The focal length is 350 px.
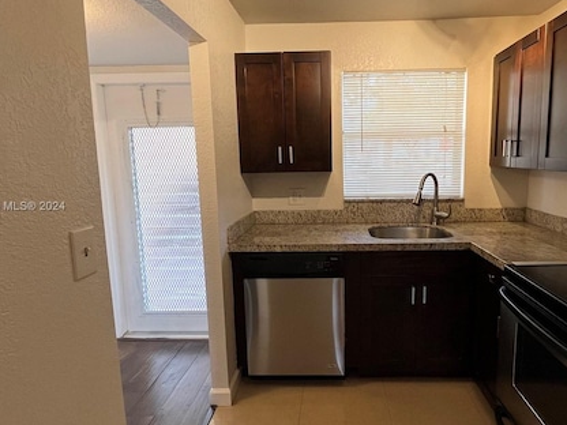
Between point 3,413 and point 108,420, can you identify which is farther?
point 108,420

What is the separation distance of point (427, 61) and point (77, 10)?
2.29m

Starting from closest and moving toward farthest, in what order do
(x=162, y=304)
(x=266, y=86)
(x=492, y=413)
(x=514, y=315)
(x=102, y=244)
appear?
(x=102, y=244)
(x=514, y=315)
(x=492, y=413)
(x=266, y=86)
(x=162, y=304)

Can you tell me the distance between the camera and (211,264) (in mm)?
2098

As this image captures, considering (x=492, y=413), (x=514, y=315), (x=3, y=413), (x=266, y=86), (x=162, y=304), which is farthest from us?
(x=162, y=304)

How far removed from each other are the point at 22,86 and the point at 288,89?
177cm

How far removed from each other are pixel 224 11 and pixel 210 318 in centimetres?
184

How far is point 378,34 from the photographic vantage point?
251 cm

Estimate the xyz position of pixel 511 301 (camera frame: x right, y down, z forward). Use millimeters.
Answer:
(1045, 406, 1481)

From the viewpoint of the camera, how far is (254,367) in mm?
2319

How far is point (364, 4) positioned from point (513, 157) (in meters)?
1.38

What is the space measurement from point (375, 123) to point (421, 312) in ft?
4.69

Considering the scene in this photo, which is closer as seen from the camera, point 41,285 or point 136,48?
point 41,285

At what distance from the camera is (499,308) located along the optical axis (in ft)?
5.66

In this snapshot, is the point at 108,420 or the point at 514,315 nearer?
the point at 108,420

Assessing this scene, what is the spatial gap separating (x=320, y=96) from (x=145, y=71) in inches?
61.8

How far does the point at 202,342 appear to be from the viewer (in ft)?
10.3

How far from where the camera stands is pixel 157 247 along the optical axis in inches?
130

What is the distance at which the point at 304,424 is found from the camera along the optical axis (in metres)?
1.98

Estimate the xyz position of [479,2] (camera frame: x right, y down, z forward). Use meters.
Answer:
(1.27, -1.36, 2.10)

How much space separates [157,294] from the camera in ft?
11.0

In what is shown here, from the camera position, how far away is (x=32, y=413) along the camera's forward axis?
2.74 feet

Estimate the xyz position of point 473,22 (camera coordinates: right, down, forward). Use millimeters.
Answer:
(1402, -1395, 2386)
